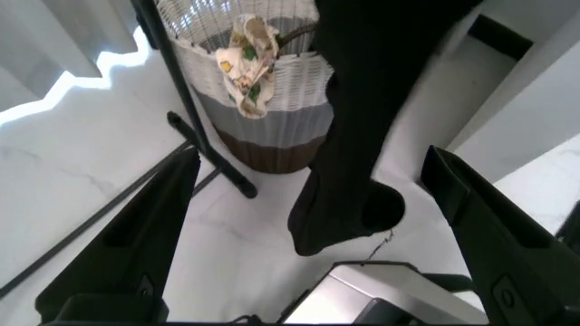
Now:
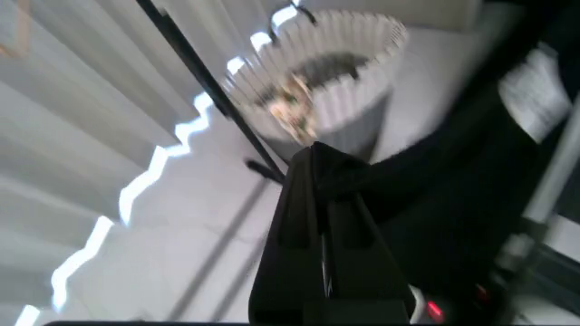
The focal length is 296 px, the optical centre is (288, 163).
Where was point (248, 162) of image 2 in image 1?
[173, 119]
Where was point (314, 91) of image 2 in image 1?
[283, 50]
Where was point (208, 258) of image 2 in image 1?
[87, 224]
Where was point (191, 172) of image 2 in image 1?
[96, 109]
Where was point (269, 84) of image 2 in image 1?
[225, 30]
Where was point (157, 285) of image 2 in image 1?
out of view
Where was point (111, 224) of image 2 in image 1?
out of view
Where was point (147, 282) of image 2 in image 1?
out of view
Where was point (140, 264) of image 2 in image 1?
out of view
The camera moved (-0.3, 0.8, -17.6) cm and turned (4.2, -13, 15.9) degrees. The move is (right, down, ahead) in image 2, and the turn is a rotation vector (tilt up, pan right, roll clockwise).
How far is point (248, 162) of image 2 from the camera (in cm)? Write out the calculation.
Match in image 1: (173, 119)
Lens distortion: small
With the camera's turn undone = (173, 119) rotated by (-4.2, 13, -15.9) degrees = (241, 165)
Shift in x = 241 − 248 = -7 px, too small to triangulate
Depth by eye ≈ 122.5 cm
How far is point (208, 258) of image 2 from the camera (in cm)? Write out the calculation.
Match in image 1: (87, 224)
Lens distortion: small
With the camera's turn undone = (87, 224) rotated by (-4.2, 13, -15.9) degrees = (193, 279)
Shift in y = 279 − 258 = 21 px
Pixels from centre = 279 − 163 = 116 px
Depth = (focal length × move down − pixels from centre × move ahead) / shift = (296 × 0.8 − 116 × (-17.6)) / 21 = (236.8 − (-2041.6)) / 21 = 2278.4 / 21 = 108.5 cm
